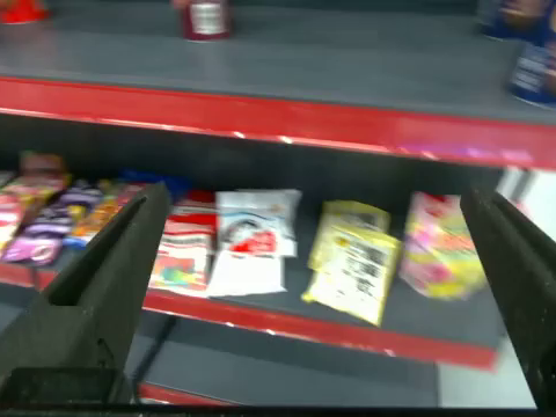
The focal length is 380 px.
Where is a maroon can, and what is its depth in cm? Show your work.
Location: (200, 29)
Opposite edges: (182, 20), (229, 20)
Span in the image = 229 − 182 = 47 px
Actual span ≈ 5.8 cm
Depth = focal length × actual span / span in the image = 380 × 5.8 / 47 = 46.9 cm
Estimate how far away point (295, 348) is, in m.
1.017
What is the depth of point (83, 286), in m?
0.086
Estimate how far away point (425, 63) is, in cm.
42.4
